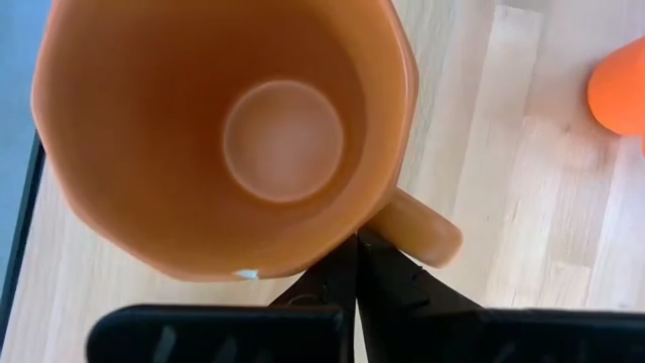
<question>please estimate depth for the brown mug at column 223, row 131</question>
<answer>15.8 cm</answer>
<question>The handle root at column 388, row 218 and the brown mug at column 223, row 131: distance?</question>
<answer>9.7 cm</answer>
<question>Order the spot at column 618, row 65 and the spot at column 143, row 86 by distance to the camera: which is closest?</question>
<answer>the spot at column 143, row 86</answer>
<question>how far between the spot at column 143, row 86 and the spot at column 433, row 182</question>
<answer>26.3 cm</answer>
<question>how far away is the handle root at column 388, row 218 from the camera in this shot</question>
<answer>10.0 cm</answer>
